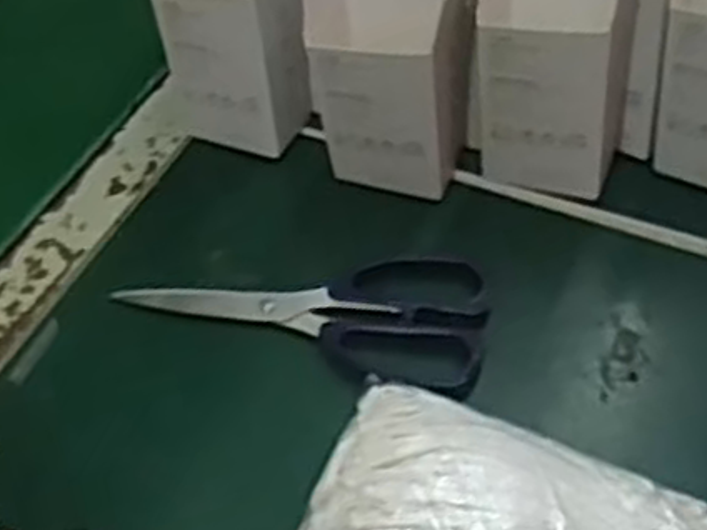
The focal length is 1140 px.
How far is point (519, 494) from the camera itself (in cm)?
44.8

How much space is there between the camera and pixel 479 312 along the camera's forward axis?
54.8cm

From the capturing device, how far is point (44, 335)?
564 millimetres

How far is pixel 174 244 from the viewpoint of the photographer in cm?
60.0

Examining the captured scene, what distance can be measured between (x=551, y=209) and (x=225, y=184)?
0.18m

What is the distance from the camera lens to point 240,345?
0.56 meters

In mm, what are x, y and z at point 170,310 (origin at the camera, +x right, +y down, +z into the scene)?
(-92, 23, 571)

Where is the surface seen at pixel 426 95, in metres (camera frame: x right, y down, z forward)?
(0.035, -0.082, 0.549)

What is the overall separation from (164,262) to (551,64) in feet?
0.72

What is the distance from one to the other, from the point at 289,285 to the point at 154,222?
0.09m

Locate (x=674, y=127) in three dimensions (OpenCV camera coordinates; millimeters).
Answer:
(161, -70, 580)

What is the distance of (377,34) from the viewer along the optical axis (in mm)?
571

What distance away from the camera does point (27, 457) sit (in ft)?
1.72

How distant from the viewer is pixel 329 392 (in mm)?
532

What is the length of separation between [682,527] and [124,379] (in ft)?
0.86

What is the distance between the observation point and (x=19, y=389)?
545 millimetres
